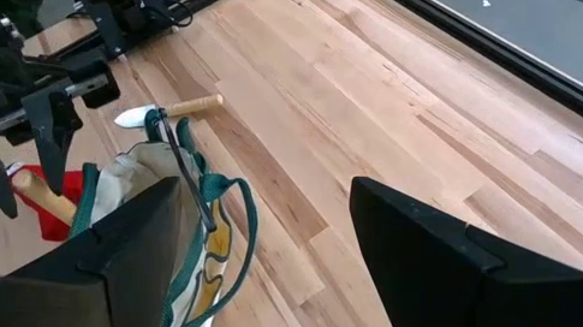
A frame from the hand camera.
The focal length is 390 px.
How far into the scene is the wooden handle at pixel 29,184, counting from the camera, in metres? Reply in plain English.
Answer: From the look of it, the wooden handle at pixel 29,184 is 0.318 meters from the camera.
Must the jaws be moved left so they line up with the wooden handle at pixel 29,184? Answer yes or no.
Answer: yes
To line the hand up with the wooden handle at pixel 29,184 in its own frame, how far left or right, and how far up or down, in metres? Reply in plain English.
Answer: To line the gripper up with the wooden handle at pixel 29,184 in its own frame, it should move 0.181 meters to the left and 0.103 meters down.
